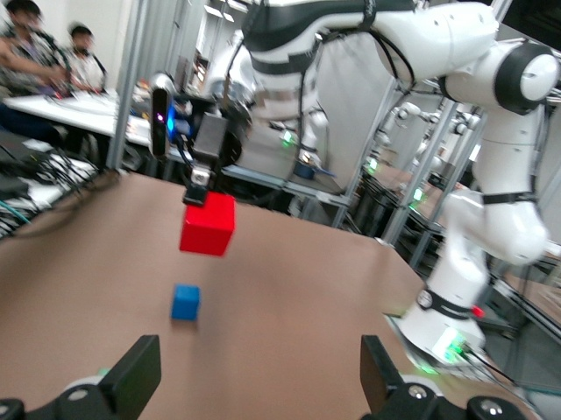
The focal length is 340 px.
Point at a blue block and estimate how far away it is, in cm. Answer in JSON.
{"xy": [186, 295], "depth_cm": 67.2}
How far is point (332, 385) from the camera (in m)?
0.649
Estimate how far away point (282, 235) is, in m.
1.268
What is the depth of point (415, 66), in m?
0.545
